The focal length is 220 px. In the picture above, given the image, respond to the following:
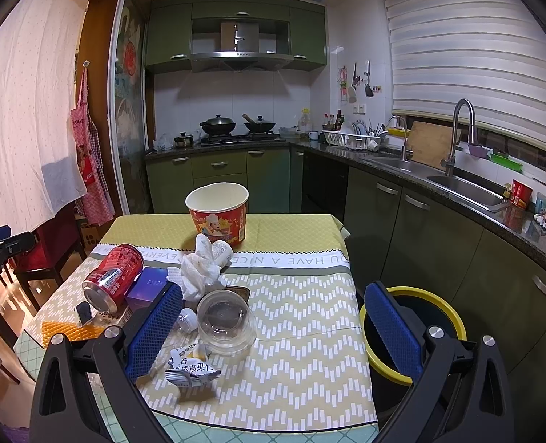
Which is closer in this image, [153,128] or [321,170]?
[321,170]

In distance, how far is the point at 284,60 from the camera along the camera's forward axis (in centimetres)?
169.0

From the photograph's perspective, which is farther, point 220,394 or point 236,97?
point 236,97

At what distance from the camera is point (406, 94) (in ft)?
4.096

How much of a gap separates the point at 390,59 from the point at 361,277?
1.656 meters

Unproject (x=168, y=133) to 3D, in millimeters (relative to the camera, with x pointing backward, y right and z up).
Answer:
(-1871, -1003, 850)

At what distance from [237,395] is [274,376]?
0.167 ft

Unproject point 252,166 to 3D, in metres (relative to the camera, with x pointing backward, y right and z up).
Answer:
(-1.906, -0.177, 0.481)

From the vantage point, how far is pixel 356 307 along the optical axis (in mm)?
321

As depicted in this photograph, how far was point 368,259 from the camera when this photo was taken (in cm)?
110.7

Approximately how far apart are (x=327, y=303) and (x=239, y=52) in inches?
80.76

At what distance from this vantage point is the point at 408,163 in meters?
1.125

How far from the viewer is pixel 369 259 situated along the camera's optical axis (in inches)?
43.32

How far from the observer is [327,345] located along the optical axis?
0.260 m

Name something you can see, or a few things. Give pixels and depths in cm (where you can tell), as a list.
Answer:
- clear plastic cup [227,322]
- torn wrapper [191,371]: 18.0 cm
- yellow-rimmed bin [436,311]: 35.6 cm
- sink counter [465,187]
- table [301,347]: 26.1 cm
- red paper bucket [218,213]: 41.7 cm

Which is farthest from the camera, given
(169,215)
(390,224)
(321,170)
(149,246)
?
(321,170)

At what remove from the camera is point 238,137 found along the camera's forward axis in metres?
2.030

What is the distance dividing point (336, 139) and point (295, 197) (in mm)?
624
